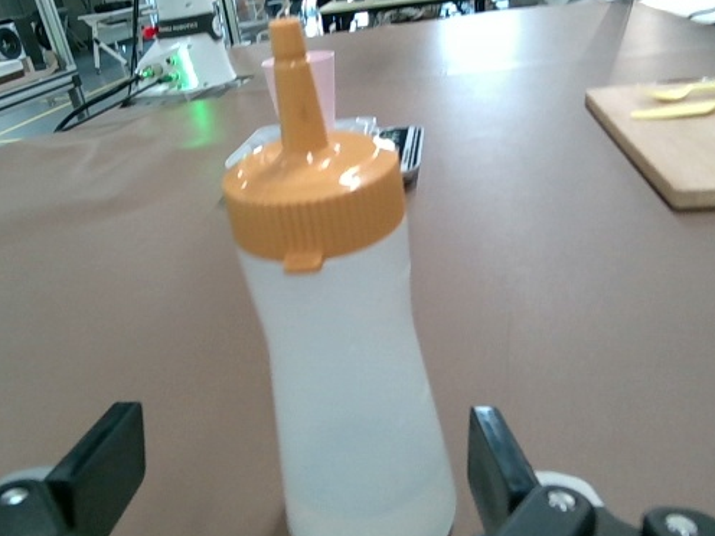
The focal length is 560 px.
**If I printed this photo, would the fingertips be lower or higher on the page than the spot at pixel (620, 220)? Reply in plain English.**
The fingertips are lower in the photo.

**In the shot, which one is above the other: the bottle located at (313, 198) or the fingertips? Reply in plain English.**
In the shot, the bottle located at (313, 198) is above the fingertips.

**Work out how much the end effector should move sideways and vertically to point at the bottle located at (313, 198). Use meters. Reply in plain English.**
You point straight at the bottle after moving 0.002m to the right and 0.066m up.

